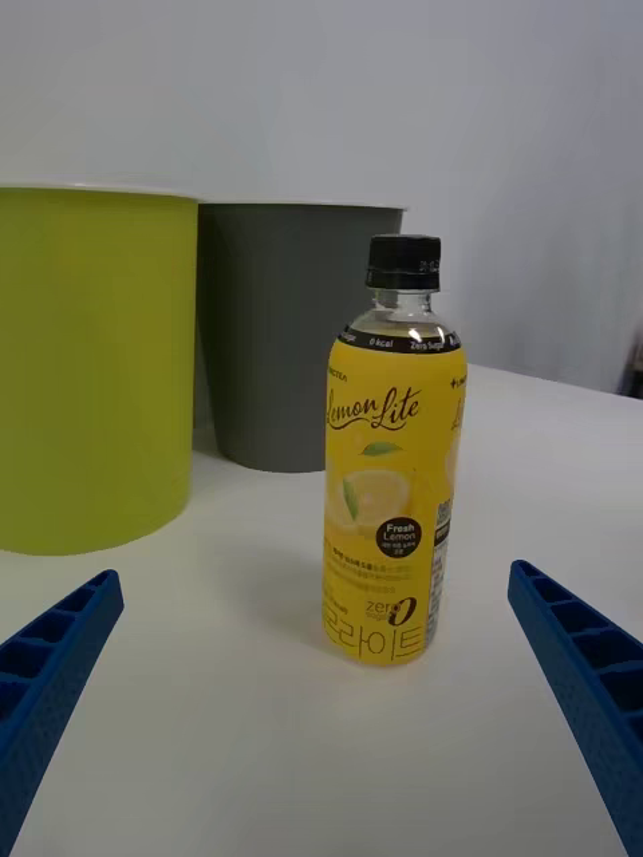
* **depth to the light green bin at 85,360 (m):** 0.31
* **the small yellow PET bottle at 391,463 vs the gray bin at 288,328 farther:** gray bin
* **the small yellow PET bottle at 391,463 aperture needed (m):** 0.06
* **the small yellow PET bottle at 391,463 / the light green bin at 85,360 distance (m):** 0.20
